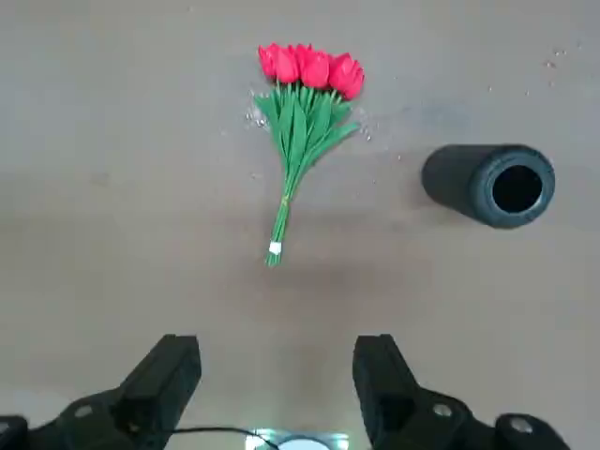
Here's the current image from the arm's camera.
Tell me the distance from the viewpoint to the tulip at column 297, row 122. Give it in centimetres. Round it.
54 centimetres.
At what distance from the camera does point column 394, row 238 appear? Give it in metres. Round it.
0.60 metres.
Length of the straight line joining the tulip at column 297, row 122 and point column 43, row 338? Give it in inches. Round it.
24 inches.
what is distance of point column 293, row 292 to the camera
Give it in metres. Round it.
0.63 metres.
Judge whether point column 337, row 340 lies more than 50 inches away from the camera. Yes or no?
No.
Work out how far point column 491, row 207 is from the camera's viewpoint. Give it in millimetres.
394 millimetres.
